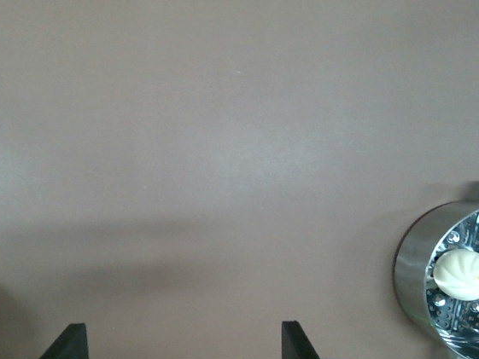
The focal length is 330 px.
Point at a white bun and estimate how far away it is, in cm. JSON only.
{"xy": [455, 271], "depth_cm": 51.3}
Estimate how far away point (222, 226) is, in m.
0.533
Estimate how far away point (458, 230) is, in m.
0.528
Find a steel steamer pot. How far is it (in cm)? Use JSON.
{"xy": [413, 274], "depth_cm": 49.7}
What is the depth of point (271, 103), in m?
0.515
